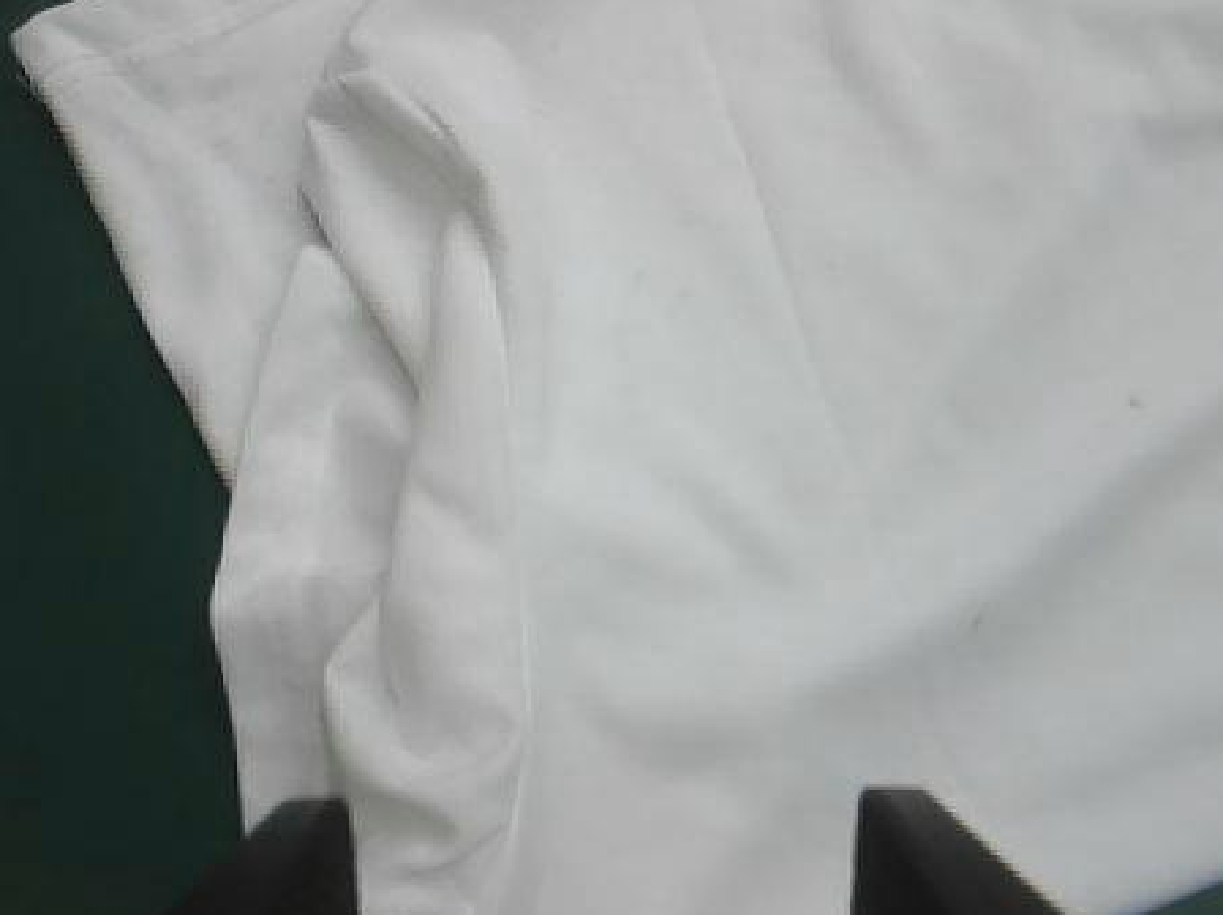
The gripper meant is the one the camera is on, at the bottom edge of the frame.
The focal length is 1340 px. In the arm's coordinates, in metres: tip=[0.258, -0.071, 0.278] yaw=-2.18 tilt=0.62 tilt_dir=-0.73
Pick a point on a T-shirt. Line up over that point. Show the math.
T-shirt: at (829, 360)
Going straight down, the gripper lands at: (534, 883)
Error right in the picture ≈ 0.079 m
Error up in the picture ≈ 0.130 m
Picture right, in the arm's axes = (cos(yaw), sin(yaw)) = (cos(-2.18), sin(-2.18)) = (-0.572, -0.820)
Picture up, in the arm's axes = (-sin(yaw), cos(yaw)) = (0.820, -0.572)
Move = error right · picture right + error up · picture up = 0.079 · (-0.572, -0.820) + 0.130 · (0.820, -0.572) = (0.061, -0.139) m
New position = tip + move = (0.258, -0.071) + (0.061, -0.139) = (0.319, -0.210) m
Distance to move = √(0.061² + (-0.139)²) = 0.152 m
Lined up already (within 0.02 m)? 0.152 ≥ 0.02, so no
